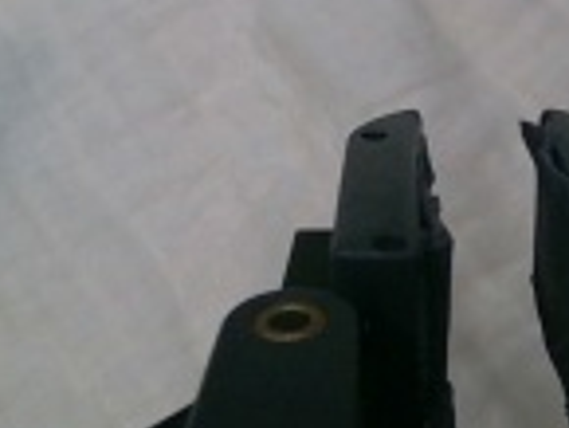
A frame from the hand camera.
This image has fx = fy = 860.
<question>Let me know whether pixel (45, 123) is farther from the camera than 73 mm. Yes or no?</question>
<answer>Yes</answer>
<question>Could you tell me how far apart pixel (45, 123) and pixel (331, 68) really are? Tell me briefly.</question>
<answer>The distance is about 52 mm.</answer>
<question>Range to pixel (331, 68)? Tell me briefly.</question>
<answer>It's 153 mm away.</answer>
<question>Could you work out the distance between pixel (433, 56) and pixel (300, 198)? Tell me briefly.</question>
<answer>It comes to 35 mm.</answer>
<question>Tell me how far into the scene pixel (162, 139) sits, measured from the camera. Tell me briefly.</question>
<answer>Its depth is about 154 mm.</answer>
<question>Could you estimate how far pixel (37, 253) is from the camera? Tell me briefly.</question>
<answer>Looks like 151 mm.</answer>
